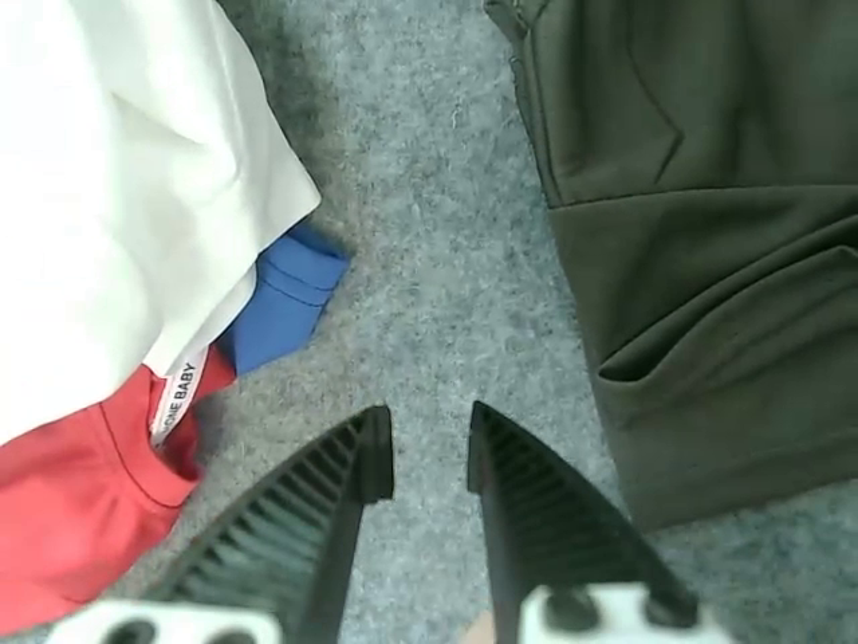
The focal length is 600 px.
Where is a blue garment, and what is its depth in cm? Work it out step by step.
Pixel: (288, 303)
Endpoints: (245, 373), (319, 232)
Apparent size = √((319 − 245)² + (373 − 232)²) = 159 px
True size ≈ 5.5 cm
Distance from the camera = focal length × true size / apparent size = 600 × 5.5 / 159 = 20.8 cm
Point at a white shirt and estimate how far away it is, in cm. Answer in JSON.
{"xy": [109, 175], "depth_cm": 13.7}
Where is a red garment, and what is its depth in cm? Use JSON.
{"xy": [69, 523], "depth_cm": 19.8}
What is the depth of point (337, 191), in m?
0.199
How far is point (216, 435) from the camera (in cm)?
21.8
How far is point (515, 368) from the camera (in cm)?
20.3
